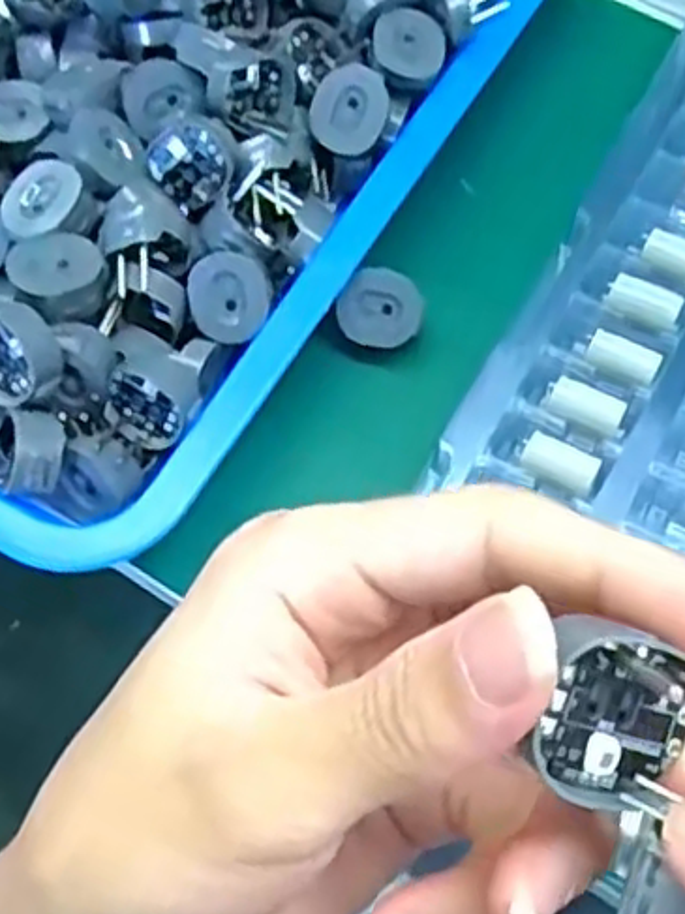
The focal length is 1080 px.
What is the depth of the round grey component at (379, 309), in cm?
36.2
